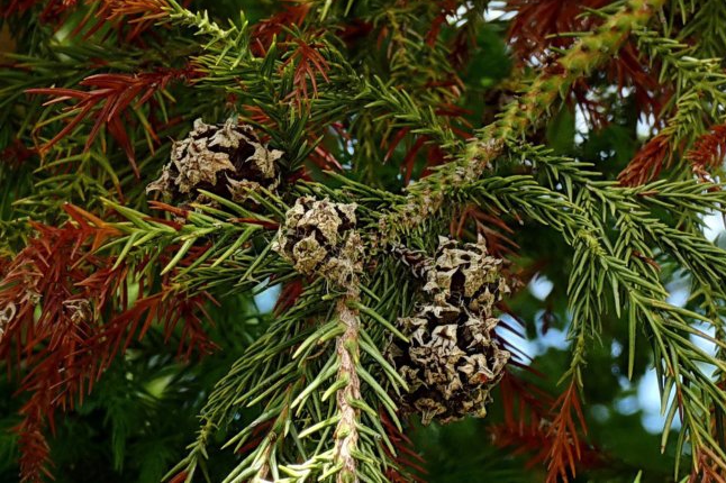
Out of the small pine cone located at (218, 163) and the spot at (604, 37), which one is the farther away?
The spot at (604, 37)

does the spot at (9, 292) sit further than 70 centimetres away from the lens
Nope

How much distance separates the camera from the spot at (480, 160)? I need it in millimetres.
304 millimetres

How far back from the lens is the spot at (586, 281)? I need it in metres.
0.281 metres

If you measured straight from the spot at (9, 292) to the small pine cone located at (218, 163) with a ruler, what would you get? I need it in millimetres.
54 millimetres

